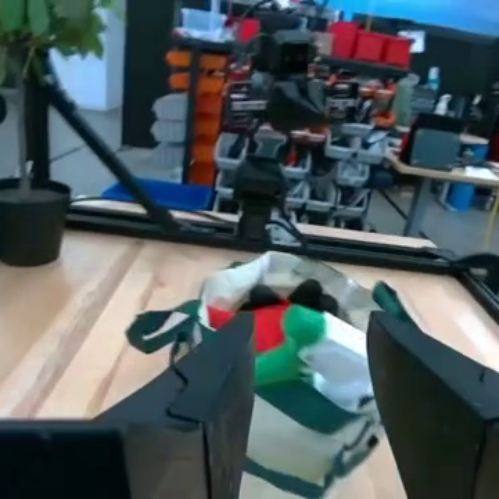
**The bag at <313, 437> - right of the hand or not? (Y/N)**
Y

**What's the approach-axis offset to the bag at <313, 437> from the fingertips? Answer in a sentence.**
The axial distance from the jaws to the bag at <313, 437> is 96 millimeters.

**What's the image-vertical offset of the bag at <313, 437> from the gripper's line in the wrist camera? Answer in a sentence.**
In tool coordinates, the vertical delta from the gripper's pointing axis to the bag at <313, 437> is 123 millimeters down.

